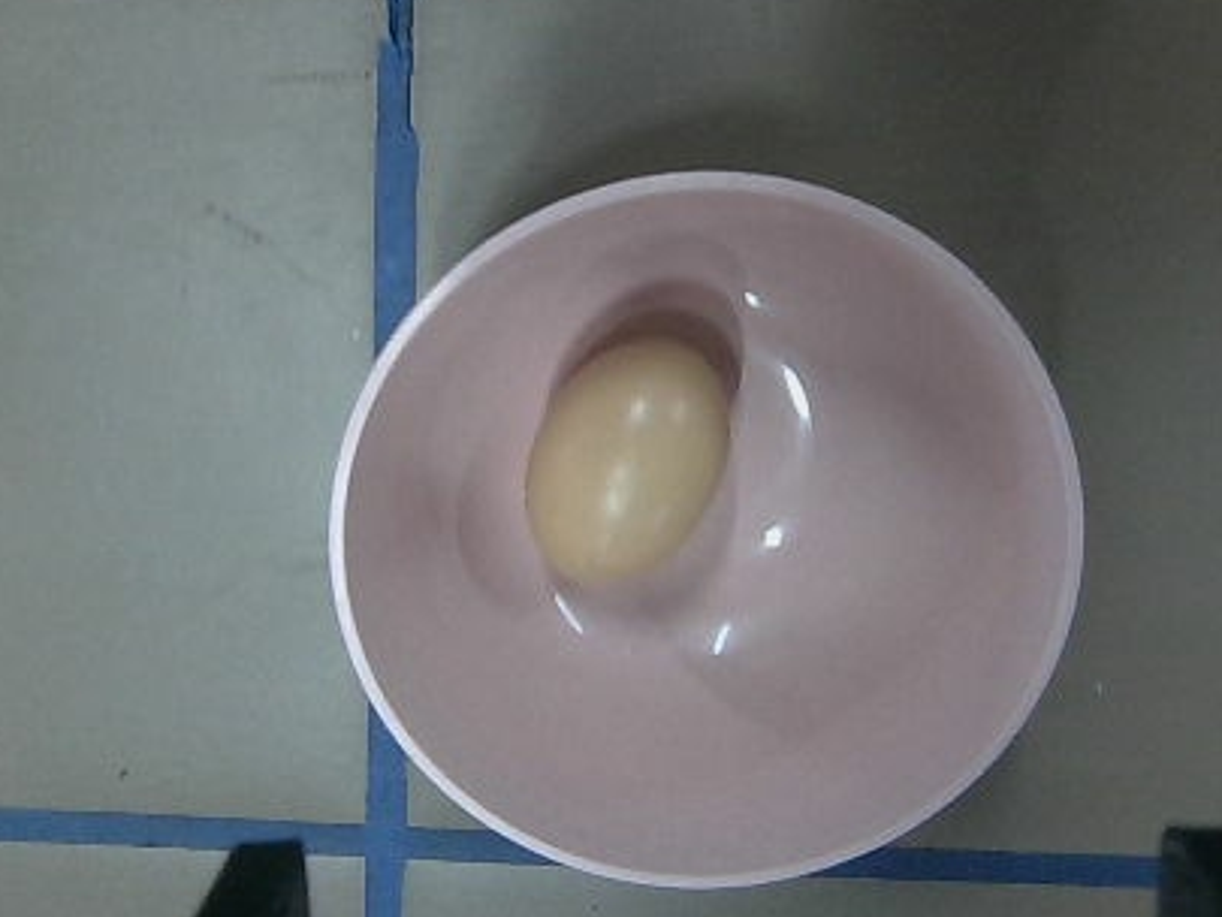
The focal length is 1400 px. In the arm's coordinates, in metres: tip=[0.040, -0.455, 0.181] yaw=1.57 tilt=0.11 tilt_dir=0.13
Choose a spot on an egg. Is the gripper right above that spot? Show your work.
Egg: pixel (629, 447)
Where the gripper would land: (664, 475)
Offset right in the image ≈ -0.007 m
Offset up in the image ≈ 0.007 m
Image right, in the arm's axes = (cos(yaw), sin(yaw)) = (cos(1.57), sin(1.57)) = (0.001, 1.000)
Image up, in the arm's axes = (-sin(yaw), cos(yaw)) = (-1.000, 0.001)
Move = offset right × image right + offset up × image up = -0.007 × (0.001, 1.000) + 0.007 × (-1.000, 0.001) = (-0.007, -0.007) m
Target = tip + move = (0.040, -0.455) + (-0.007, -0.007) = (0.033, -0.462) m
Distance to move = √((-0.007)² + (-0.007)²) = 0.010 m
Lined up (within 0.02 m)? 0.010 < 0.02, so yes
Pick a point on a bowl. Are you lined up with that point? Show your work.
Bowl: pixel (743, 713)
Where the gripper would land: (664, 475)
Offset right in the image ≈ 0.018 m
Offset up in the image ≈ -0.060 m
Image right, in the arm's axes = (cos(yaw), sin(yaw)) = (cos(1.57), sin(1.57)) = (0.001, 1.000)
Image up, in the arm's axes = (-sin(yaw), cos(yaw)) = (-1.000, 0.001)
Move = offset right × image right + offset up × image up = 0.018 × (0.001, 1.000) + (-0.060) × (-1.000, 0.001) = (0.060, 0.018) m
Target = tip + move = (0.040, -0.455) + (0.060, 0.018) = (0.100, -0.437) m
Distance to move = √(0.060² + 0.018²) = 0.063 m
Lined up (within 0.02 m)? 0.063 ≥ 0.02, so no
